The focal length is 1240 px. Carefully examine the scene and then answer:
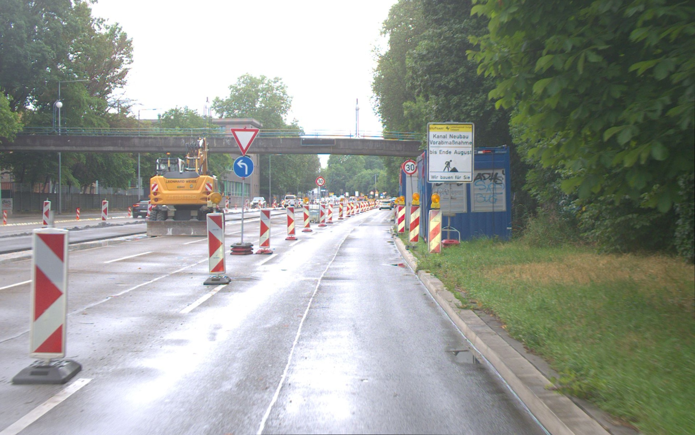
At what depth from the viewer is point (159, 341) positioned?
13473 millimetres

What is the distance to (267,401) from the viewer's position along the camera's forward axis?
9600mm

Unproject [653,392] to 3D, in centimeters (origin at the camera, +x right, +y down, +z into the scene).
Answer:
(196, 113, 788)

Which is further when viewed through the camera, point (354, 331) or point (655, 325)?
point (354, 331)

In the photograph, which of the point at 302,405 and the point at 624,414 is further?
the point at 302,405

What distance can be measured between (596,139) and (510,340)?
2.63m

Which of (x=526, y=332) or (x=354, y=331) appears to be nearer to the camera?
(x=526, y=332)

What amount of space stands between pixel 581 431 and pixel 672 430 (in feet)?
2.54

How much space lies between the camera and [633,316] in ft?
40.8

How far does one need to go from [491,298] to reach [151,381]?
275 inches

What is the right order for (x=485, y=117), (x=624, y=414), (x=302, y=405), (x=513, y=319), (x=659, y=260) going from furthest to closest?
1. (x=485, y=117)
2. (x=659, y=260)
3. (x=513, y=319)
4. (x=302, y=405)
5. (x=624, y=414)

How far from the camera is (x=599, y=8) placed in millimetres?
11430

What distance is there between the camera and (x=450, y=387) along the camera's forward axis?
10418mm

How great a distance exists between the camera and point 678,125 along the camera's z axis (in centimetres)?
1071

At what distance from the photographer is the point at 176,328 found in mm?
14816

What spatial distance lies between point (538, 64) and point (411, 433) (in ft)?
16.7

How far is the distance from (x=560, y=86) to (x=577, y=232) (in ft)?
69.0

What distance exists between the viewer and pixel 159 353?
1259cm

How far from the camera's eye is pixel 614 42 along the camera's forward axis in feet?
35.6

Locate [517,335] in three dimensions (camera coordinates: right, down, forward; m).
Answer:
(1.82, 1.28, 13.07)

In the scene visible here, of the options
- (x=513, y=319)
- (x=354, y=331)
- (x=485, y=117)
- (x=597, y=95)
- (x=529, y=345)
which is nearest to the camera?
(x=597, y=95)

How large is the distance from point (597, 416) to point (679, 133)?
3110 millimetres

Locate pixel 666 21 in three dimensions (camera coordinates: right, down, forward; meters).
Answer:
(2.43, -1.44, 9.39)
